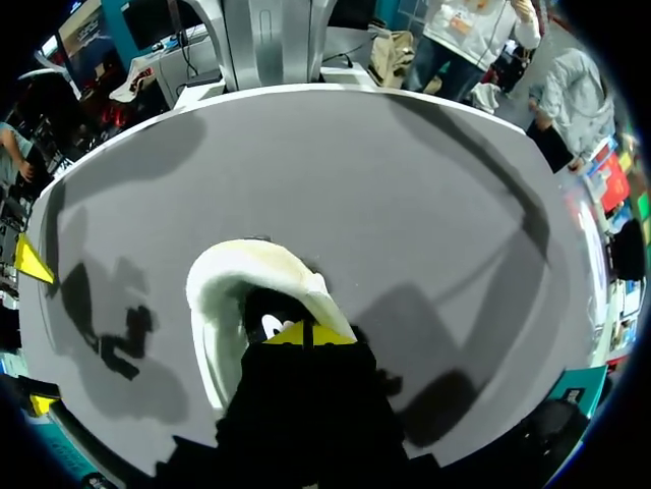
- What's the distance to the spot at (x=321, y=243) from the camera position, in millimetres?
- About 197 millimeters.
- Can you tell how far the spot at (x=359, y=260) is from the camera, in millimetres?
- About 194 millimeters.
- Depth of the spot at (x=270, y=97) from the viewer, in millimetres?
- About 275 millimeters.
